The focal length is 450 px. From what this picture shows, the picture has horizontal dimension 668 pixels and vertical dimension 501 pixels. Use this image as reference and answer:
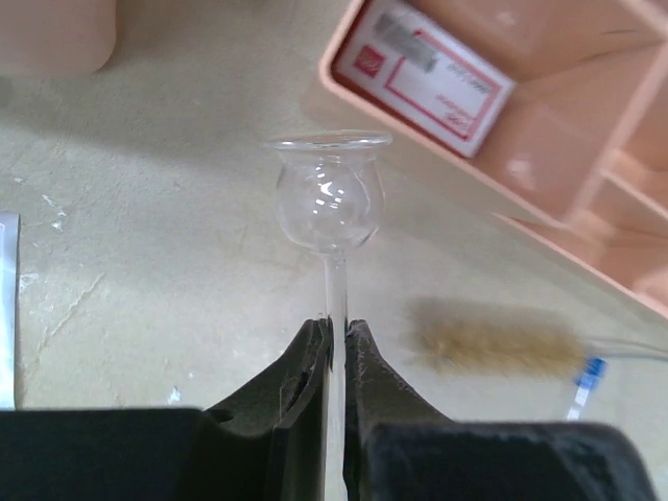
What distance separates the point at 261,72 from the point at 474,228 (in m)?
0.12

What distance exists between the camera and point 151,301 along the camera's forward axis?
0.20 meters

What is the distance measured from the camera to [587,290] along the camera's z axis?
0.23 m

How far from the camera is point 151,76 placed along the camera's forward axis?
0.19 m

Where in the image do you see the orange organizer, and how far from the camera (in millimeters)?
[645, 157], 195 millimeters

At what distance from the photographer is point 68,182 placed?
190 mm

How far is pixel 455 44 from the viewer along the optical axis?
180 mm

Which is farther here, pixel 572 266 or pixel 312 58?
pixel 572 266

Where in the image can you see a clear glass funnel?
(327, 199)

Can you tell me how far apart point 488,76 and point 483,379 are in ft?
0.49

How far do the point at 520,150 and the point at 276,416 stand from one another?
5.55 inches

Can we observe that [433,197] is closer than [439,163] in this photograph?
No

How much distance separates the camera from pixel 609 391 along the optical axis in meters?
0.25

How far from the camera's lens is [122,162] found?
19.1 cm

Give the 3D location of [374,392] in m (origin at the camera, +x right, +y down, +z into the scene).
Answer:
(0.008, 0.027, 0.083)

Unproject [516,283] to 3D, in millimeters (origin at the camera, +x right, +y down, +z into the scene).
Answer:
(94, 17, 224)

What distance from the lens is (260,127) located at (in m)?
0.20

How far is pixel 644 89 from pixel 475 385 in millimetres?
163

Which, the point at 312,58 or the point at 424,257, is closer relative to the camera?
the point at 312,58
